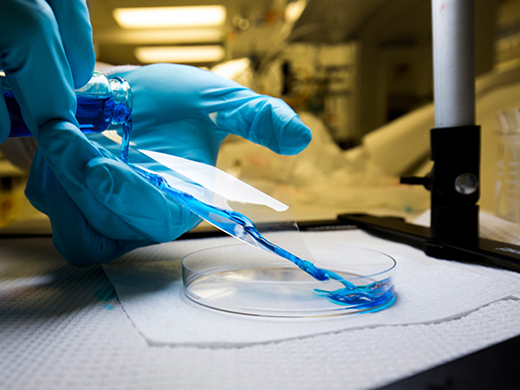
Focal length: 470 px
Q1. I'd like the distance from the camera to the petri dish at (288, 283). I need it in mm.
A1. Roughly 177 millimetres.

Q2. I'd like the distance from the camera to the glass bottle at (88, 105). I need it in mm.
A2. Roughly 209 millimetres.

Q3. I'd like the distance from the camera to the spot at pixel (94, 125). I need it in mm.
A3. Roughly 213 millimetres.

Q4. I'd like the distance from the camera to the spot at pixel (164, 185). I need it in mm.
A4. Roughly 196 millimetres.

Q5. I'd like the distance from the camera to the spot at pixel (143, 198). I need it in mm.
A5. Roughly 196 millimetres.

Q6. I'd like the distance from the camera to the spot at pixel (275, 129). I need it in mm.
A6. Roughly 232 millimetres.

